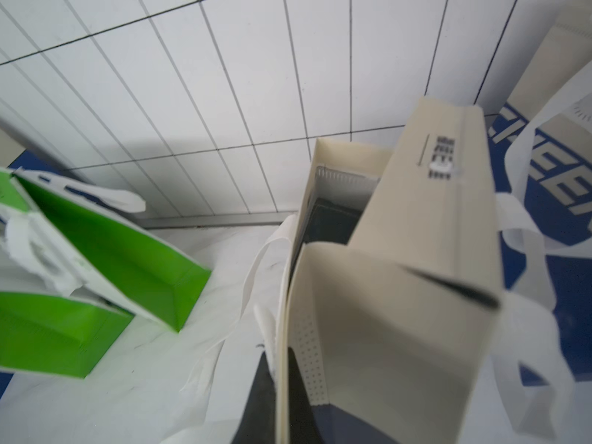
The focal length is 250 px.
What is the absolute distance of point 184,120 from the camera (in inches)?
12.86

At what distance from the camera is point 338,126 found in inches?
12.42

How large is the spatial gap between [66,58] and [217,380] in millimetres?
414

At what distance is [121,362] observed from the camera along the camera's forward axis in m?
0.361

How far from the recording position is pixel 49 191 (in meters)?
0.193

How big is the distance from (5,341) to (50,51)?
12.16 inches

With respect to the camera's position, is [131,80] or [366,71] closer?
[366,71]

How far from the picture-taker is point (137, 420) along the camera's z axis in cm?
31.7

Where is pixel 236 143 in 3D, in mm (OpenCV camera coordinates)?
(-86, -105, 349)

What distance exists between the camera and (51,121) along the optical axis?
0.339 metres

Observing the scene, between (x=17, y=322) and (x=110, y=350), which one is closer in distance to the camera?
(x=17, y=322)

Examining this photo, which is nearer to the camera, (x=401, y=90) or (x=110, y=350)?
(x=401, y=90)

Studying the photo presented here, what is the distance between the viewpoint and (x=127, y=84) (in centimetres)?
29.1

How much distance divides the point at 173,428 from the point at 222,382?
7.6cm

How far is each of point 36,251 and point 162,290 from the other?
14.7cm

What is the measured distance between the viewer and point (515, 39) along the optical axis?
0.234 m

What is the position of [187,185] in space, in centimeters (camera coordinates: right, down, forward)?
(-19.4, -6.0, 42.8)
